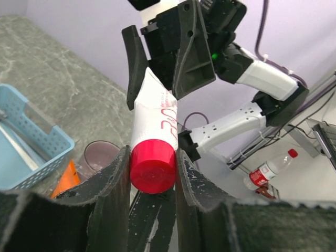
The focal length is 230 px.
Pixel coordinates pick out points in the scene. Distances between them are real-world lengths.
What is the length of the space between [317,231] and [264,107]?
0.597 metres

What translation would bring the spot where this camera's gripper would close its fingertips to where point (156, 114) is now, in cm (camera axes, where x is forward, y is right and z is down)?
(0.7, 0.0, -2.6)

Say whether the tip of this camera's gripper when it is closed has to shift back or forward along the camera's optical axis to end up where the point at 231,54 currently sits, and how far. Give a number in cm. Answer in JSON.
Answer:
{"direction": "forward", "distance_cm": 24.5}

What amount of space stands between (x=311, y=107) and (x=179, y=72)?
697 mm

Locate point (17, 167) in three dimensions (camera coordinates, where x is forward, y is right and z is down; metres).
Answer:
(0.454, -0.307, 0.085)

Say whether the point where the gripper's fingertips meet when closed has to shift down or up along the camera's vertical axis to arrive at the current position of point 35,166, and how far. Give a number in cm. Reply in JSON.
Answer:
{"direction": "down", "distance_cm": 6.7}

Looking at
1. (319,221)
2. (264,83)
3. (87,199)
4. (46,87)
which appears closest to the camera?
(319,221)

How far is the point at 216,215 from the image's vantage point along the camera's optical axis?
1.49 inches

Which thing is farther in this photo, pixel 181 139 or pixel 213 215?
pixel 181 139

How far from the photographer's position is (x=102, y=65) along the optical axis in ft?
2.912

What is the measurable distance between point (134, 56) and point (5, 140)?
14.89 inches

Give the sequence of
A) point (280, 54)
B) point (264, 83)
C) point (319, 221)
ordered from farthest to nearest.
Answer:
1. point (280, 54)
2. point (264, 83)
3. point (319, 221)

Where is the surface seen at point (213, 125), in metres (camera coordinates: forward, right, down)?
(0.609, 0.121, -0.001)

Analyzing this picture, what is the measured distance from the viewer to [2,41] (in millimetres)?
687

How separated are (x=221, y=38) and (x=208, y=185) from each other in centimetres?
34.2

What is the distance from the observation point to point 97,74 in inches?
33.90

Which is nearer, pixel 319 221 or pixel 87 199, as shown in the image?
pixel 319 221

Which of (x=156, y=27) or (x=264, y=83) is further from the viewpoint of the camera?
(x=264, y=83)

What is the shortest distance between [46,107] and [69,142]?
204 millimetres

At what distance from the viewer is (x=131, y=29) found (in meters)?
0.304

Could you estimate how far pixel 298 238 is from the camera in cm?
3.0

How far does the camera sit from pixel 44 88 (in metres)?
0.653

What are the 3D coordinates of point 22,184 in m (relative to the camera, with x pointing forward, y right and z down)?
(0.376, -0.247, 0.099)

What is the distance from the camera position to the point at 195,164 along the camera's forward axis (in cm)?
81.7

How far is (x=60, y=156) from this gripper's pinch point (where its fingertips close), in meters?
0.352

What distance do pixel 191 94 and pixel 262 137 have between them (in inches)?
12.19

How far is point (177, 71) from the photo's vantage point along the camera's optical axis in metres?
0.244
